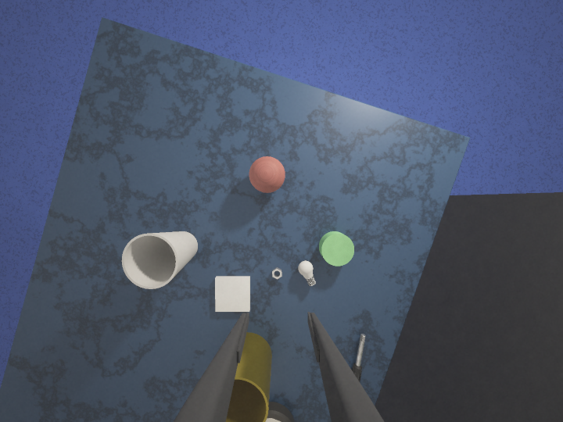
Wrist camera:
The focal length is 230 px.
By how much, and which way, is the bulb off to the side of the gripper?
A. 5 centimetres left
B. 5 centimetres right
B. 5 centimetres right

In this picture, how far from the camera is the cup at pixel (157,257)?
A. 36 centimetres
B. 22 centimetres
A. 36 centimetres

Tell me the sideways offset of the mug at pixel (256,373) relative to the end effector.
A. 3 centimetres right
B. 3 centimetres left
B. 3 centimetres left

